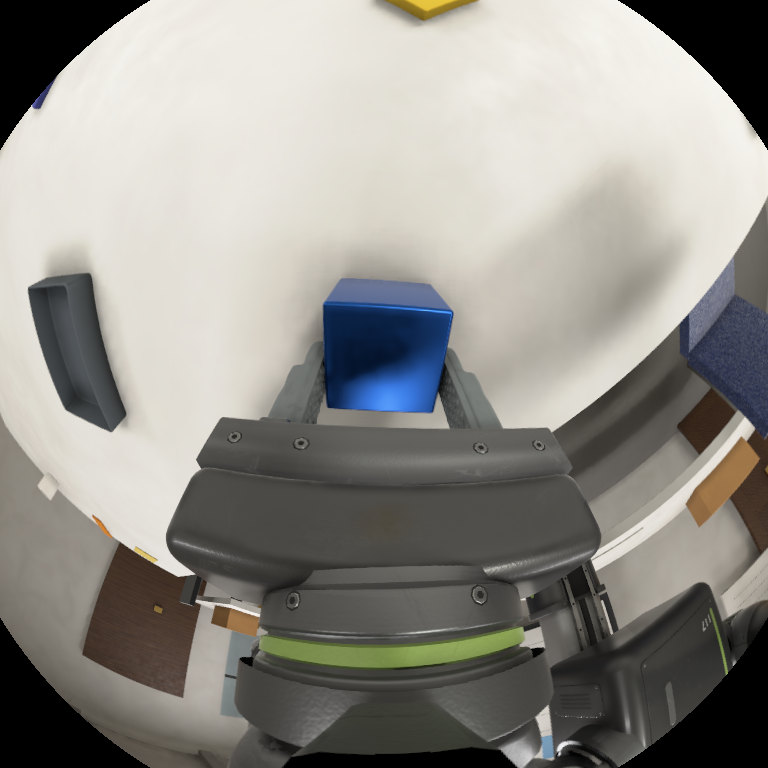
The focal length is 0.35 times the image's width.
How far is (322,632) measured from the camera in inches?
1.12

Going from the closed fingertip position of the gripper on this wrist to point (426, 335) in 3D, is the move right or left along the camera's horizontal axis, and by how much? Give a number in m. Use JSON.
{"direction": "right", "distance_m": 0.020}

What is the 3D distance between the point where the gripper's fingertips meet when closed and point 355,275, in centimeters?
5.7

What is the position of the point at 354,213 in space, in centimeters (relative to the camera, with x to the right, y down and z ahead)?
(-1.8, -10.4, 14.2)

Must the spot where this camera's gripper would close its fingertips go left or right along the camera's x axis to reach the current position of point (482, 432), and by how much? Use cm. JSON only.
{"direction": "right", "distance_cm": 3.1}

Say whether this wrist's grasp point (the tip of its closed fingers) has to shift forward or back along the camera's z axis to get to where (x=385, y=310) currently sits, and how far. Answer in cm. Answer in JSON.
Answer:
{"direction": "back", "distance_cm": 4.7}

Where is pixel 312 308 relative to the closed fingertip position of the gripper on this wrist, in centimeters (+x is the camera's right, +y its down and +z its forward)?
(-4.8, -3.6, 1.2)

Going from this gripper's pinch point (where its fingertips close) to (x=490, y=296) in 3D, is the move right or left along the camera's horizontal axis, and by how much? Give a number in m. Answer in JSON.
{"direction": "right", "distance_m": 0.074}

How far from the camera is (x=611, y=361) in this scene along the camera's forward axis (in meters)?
0.200

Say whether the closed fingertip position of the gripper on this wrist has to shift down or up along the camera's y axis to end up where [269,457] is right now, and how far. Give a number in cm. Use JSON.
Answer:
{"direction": "down", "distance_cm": 3.5}

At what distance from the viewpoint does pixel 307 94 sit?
9.2cm

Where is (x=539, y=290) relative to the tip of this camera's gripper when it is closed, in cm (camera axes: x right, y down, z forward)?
(11.4, -5.3, 0.4)

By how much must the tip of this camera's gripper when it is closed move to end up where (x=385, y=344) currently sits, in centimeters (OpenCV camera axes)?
(0.1, -0.3, -3.8)

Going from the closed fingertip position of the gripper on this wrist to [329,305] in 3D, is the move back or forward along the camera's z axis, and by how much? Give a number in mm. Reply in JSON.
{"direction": "back", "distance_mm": 48}

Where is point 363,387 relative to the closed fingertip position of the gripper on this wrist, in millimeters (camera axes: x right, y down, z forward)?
(-10, 17, -25)

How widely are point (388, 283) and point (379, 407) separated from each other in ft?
0.242

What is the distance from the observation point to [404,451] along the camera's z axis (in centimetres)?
7.1

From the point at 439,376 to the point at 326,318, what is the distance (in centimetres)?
6.2

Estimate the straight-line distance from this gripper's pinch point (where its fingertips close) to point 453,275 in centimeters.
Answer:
7.2

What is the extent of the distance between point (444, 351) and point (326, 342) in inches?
2.22
